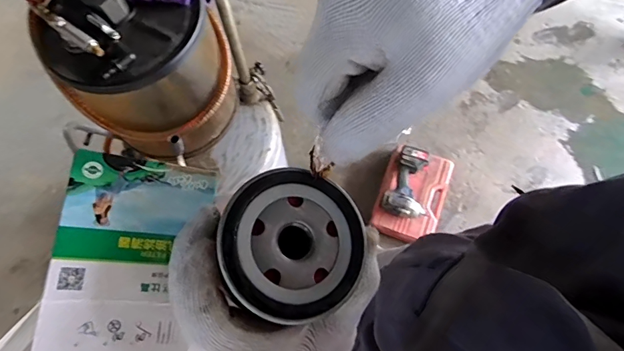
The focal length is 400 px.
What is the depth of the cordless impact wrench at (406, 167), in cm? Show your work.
Opposite edges: (407, 145), (403, 217)
Real size across the view ≈ 27.8 cm
Size in the image = √((407 - 403)² + (217 - 145)²) = 72 px
Distance from the camera = focal length · real size / size in the image = 400 · 27.8 / 72 = 154.4 cm
